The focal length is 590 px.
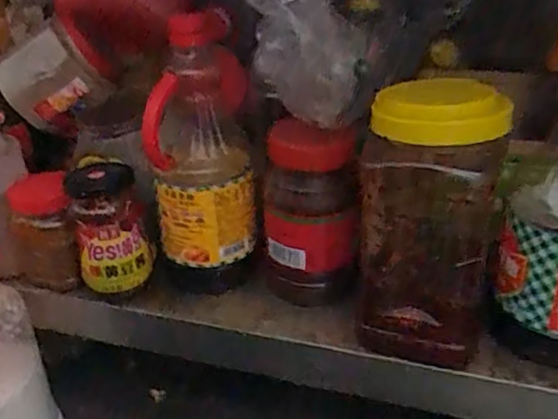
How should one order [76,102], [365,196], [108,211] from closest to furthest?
[365,196] < [108,211] < [76,102]

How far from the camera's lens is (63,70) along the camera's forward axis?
651 millimetres

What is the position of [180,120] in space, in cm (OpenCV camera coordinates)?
(-8.8, -8.0, 52.8)

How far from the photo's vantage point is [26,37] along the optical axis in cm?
68.0

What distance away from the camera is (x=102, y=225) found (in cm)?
54.1

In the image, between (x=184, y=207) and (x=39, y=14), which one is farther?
(x=39, y=14)

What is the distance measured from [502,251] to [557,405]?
0.128 m

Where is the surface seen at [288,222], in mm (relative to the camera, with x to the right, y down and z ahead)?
(9, 12, 539)

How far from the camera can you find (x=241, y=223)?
1.805 feet

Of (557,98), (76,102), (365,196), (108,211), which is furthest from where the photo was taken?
(76,102)

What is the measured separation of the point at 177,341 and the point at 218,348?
4.3cm

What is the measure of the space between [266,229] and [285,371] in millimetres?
132

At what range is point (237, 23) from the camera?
1.646 feet

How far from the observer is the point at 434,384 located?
48.5 centimetres

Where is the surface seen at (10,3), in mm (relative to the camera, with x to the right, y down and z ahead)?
(-311, -239, 681)

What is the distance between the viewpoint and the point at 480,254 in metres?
0.463

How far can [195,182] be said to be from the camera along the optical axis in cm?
53.1

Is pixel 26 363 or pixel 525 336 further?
pixel 26 363

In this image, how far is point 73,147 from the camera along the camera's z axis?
642 millimetres

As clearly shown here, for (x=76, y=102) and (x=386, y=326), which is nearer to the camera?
(x=386, y=326)

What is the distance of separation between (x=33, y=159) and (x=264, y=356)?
13.63 inches

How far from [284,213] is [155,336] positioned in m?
0.179

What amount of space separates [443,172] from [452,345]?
5.71 inches
